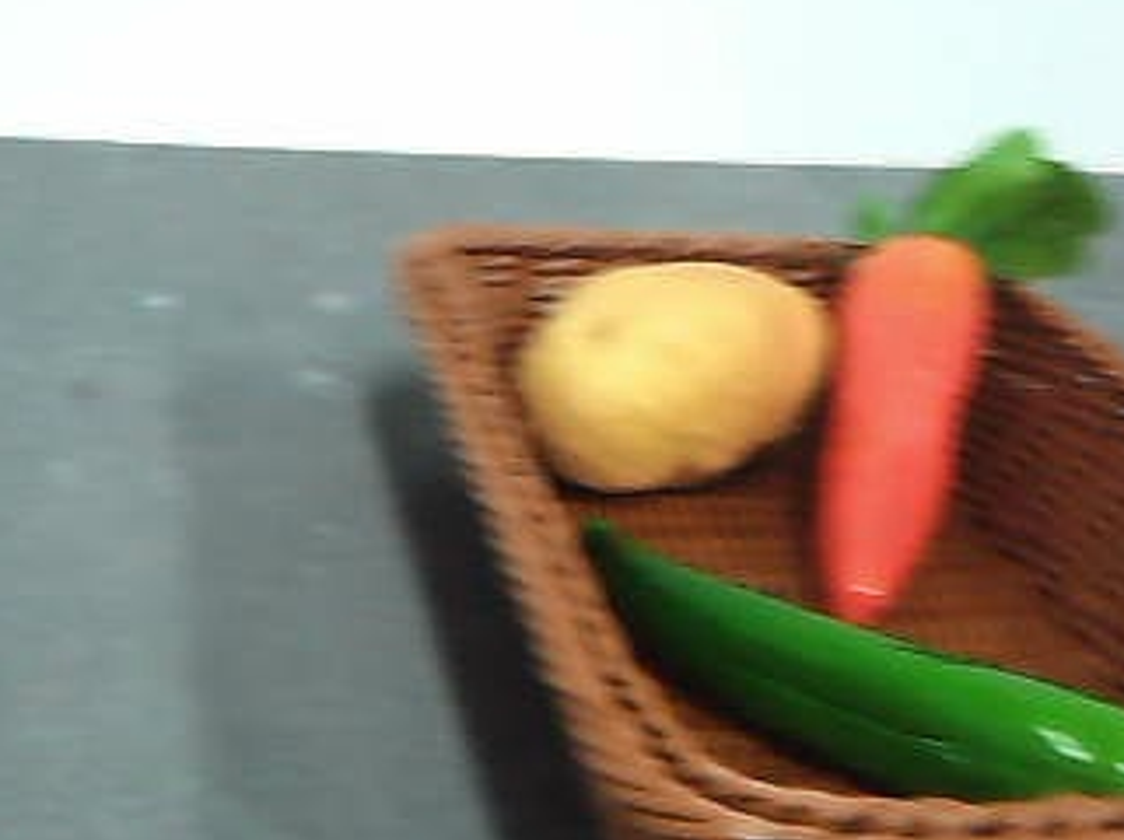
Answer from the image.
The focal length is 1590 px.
Prompt: quick one: does the yellow potato move right or left to get to the glossy dark green pepper?
Response: right

Prompt: Does the glossy dark green pepper need to move down or up in the image so that it reaches the yellow potato?
Response: up

Prompt: Is the width of the yellow potato small enough for fingers that open to 40mm? Write 1 for yes and 0 for no.
Response: 0

